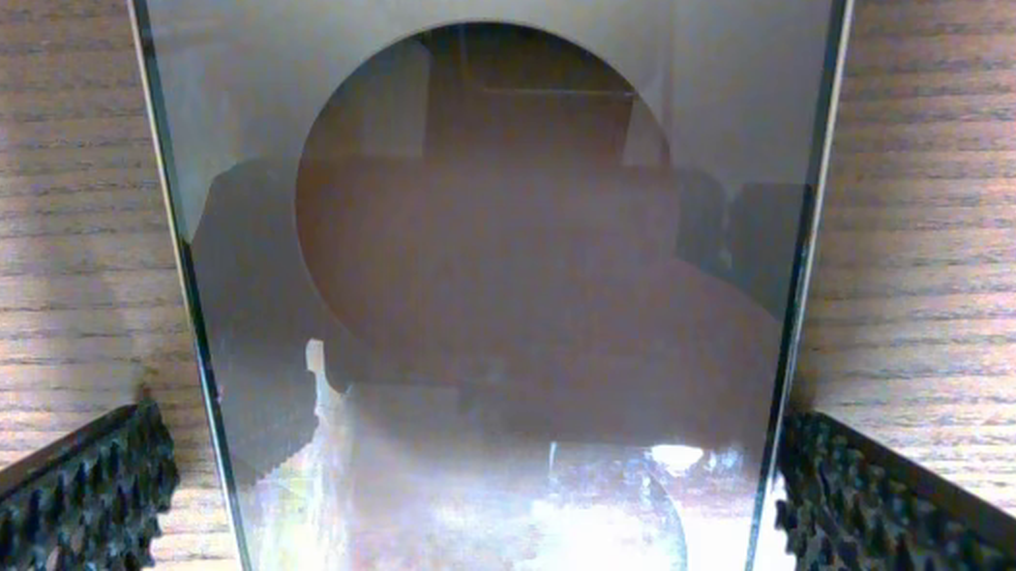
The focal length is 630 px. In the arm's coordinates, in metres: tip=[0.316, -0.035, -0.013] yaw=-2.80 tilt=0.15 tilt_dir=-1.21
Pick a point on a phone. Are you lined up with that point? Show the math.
Phone: pixel (494, 68)
Where the gripper would land: (482, 445)
Error right in the image ≈ 0.001 m
Error up in the image ≈ 0.057 m
Image right, in the arm's axes = (cos(yaw), sin(yaw)) = (cos(-2.80), sin(-2.80)) = (-0.942, -0.335)
Image up, in the arm's axes = (-sin(yaw), cos(yaw)) = (0.335, -0.942)
Move = error right × image right + error up × image up = 0.001 × (-0.942, -0.335) + 0.057 × (0.335, -0.942) = (0.018, -0.054) m
Goal = tip + move = (0.316, -0.035) + (0.018, -0.054) = (0.334, -0.089) m
Length of the move = √(0.018² + (-0.054)²) = 0.057 m
Lined up (within 0.02 m)? 0.057 ≥ 0.02, so no
